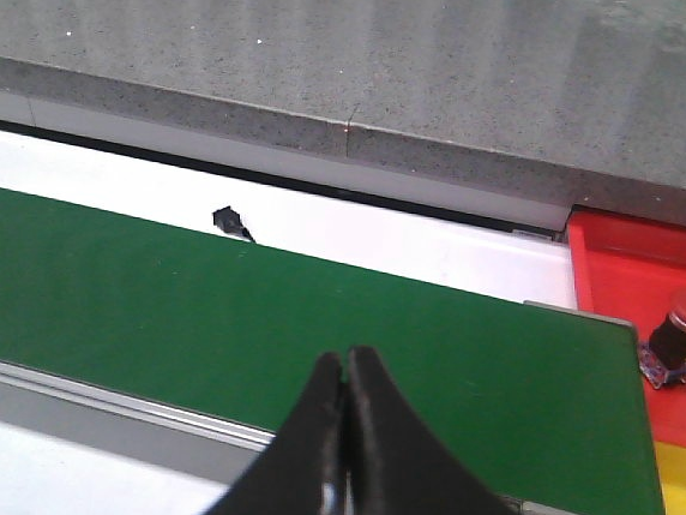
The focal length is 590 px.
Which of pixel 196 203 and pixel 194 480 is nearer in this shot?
pixel 194 480

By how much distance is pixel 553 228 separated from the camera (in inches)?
23.33

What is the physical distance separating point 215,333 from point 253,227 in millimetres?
207

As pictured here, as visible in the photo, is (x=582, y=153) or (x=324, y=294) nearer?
(x=324, y=294)

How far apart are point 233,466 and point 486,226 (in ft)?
1.183

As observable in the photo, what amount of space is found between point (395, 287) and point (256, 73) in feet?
1.015

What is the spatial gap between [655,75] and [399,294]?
1.609 feet

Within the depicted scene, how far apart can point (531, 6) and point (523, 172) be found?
1.417 ft

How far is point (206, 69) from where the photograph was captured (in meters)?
0.611

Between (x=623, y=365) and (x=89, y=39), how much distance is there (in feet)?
1.998

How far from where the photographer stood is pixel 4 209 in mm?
461

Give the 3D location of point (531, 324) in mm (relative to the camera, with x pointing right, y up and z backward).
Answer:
(130, -46, -411)

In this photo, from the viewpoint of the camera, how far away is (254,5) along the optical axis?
29.87 inches

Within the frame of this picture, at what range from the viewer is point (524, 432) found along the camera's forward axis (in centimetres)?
34.9

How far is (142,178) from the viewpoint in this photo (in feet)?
2.042

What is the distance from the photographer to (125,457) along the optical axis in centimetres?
38.9

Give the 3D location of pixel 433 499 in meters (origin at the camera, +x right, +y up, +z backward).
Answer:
(0.010, -0.027, -0.067)

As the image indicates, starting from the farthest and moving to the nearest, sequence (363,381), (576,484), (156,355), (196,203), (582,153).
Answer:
(196,203) → (582,153) → (156,355) → (576,484) → (363,381)

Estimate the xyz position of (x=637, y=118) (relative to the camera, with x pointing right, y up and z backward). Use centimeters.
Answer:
(30.2, 14.3, -60.7)

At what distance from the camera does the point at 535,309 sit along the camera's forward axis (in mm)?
422

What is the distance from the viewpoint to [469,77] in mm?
650

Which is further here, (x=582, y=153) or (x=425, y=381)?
(x=582, y=153)

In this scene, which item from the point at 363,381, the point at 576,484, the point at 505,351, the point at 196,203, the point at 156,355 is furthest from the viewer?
the point at 196,203
